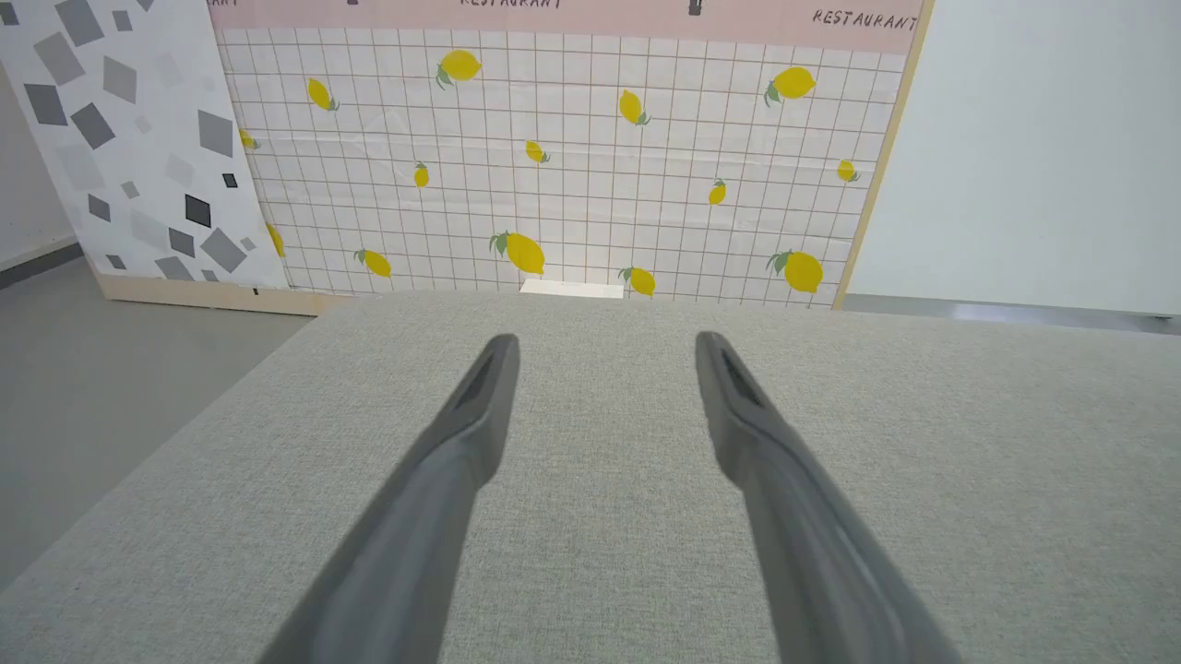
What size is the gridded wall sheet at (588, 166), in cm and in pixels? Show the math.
True size ≈ 122.9 cm
Endpoints: (248, 156), (872, 175)
Apparent size = √((872 − 248)² + (175 − 156)²) = 624 px
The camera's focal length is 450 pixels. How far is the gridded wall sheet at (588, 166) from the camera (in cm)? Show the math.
Depth = focal length × true size / apparent size = 450 × 122.9 / 624 = 88.6 cm
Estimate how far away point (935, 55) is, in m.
0.854
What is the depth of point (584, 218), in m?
0.912
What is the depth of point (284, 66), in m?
0.807
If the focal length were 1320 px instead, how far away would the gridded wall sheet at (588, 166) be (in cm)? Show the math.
Depth = focal length × true size / apparent size = 1320 × 122.9 / 624 = 260.0 cm
